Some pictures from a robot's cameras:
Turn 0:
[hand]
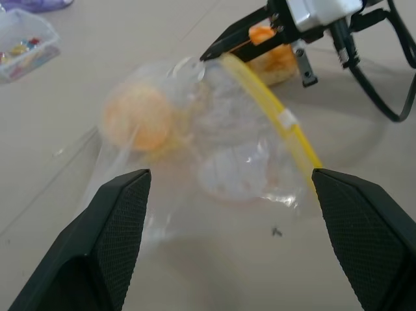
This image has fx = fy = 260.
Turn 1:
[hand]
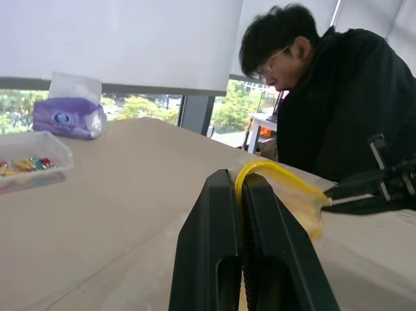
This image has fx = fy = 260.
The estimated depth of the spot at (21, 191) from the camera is 29 cm.
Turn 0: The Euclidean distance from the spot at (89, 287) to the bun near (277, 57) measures 25 cm.
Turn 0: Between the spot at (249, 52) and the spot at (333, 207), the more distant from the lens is the spot at (249, 52).
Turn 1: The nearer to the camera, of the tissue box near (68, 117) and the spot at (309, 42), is the tissue box near (68, 117).
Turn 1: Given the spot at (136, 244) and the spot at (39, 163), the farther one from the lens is the spot at (39, 163).
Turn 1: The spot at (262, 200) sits 7 cm from the camera.
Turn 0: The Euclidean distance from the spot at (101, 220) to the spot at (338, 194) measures 7 cm.
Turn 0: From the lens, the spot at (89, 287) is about 6 cm away.
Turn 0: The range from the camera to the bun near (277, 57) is 25 cm.
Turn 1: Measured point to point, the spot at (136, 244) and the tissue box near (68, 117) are 34 cm apart.
